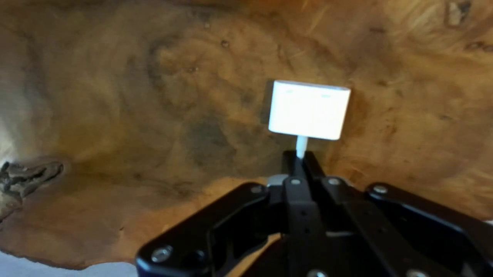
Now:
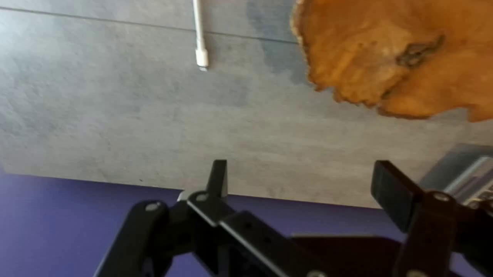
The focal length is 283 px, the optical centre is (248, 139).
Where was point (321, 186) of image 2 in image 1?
out of view
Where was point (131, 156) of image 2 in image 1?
out of view
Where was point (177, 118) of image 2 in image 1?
out of view
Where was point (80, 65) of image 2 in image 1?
out of view
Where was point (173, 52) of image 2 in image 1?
out of view
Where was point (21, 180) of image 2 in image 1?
out of view
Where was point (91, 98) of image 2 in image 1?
out of view
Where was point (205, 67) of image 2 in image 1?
out of view
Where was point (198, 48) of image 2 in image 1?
out of view
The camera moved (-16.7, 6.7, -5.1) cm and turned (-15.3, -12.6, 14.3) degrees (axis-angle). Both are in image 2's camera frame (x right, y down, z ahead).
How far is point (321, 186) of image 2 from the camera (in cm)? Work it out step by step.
Same point in image 1: out of view, so can't triangulate
Estimated depth ≈ 38.7 cm
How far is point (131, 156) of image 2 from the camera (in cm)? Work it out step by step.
Same point in image 1: out of view, so can't triangulate
Estimated depth ≈ 35.8 cm
